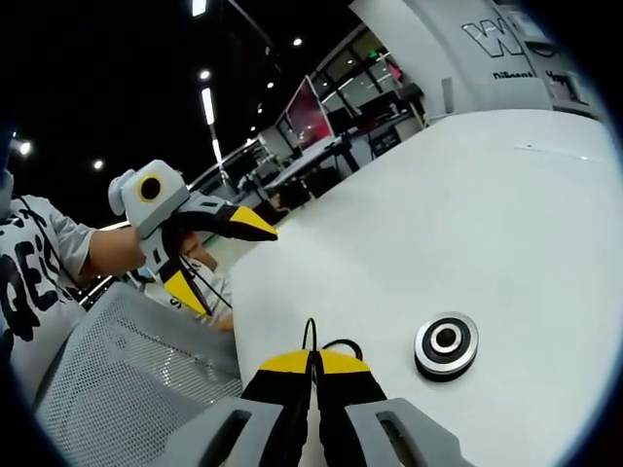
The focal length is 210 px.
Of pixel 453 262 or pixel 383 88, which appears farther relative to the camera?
pixel 383 88

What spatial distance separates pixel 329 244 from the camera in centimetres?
31.2

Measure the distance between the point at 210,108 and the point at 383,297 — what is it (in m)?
3.22

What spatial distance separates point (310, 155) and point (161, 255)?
1.653 feet

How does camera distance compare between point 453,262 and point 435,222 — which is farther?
point 435,222

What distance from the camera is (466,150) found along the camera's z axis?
315 mm

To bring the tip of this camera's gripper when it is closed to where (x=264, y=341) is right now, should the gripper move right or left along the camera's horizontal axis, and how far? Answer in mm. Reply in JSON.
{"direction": "left", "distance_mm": 60}

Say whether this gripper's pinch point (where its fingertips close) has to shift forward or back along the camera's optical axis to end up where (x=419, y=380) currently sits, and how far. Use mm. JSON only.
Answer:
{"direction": "back", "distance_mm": 27}

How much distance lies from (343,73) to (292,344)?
3.91 meters

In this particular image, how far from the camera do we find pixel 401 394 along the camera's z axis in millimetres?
98

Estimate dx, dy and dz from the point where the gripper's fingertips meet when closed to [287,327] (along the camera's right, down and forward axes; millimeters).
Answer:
(-33, 24, 84)

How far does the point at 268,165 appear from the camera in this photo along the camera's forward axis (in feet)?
10.72

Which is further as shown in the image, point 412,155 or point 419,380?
point 412,155

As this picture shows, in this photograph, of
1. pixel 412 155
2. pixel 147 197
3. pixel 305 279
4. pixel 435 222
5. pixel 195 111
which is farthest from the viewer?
pixel 195 111

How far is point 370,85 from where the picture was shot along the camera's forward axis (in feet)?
7.84

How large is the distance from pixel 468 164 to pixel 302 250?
340 mm

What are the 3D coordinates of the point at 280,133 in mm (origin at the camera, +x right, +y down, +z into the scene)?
(-750, -2576, 4102)

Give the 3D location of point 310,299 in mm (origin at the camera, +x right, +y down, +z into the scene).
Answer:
(-5, 59, 231)

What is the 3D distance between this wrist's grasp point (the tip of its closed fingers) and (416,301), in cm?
8.6

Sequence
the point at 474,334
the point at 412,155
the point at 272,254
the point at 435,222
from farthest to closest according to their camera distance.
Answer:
the point at 412,155, the point at 272,254, the point at 435,222, the point at 474,334

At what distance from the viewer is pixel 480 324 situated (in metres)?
0.10

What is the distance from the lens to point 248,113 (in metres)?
3.31

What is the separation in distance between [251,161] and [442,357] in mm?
3260

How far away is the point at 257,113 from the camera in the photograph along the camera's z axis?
3488 millimetres

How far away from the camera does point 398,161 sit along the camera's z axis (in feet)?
1.54

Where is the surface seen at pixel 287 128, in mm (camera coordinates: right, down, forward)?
(-589, -2652, 4022)

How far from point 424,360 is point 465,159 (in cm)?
38.0
